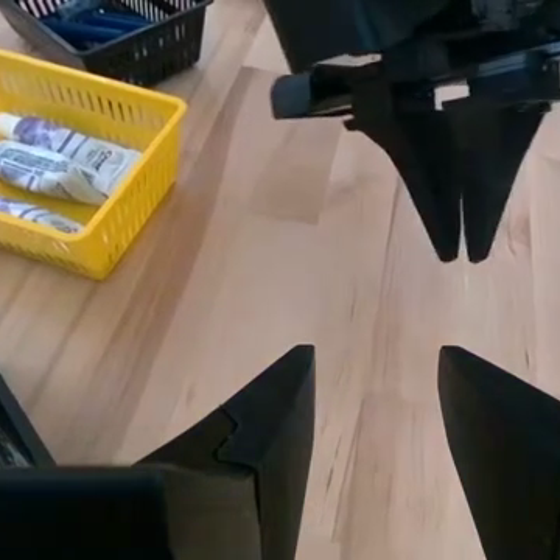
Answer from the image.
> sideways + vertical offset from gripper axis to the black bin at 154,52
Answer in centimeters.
You'd move 14.0 cm to the left and 9.0 cm up.
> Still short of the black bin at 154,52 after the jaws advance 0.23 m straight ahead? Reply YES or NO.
YES.
